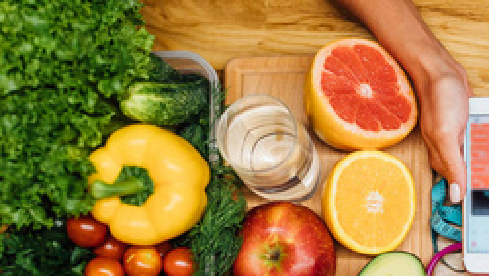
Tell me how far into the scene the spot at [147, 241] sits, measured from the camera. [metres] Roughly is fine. 0.64
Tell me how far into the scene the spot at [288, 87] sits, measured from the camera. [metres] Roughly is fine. 0.70
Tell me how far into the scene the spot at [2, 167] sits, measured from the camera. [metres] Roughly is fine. 0.59
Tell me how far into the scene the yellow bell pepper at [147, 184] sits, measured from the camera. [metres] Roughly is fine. 0.62
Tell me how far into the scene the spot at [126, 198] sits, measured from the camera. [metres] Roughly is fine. 0.62
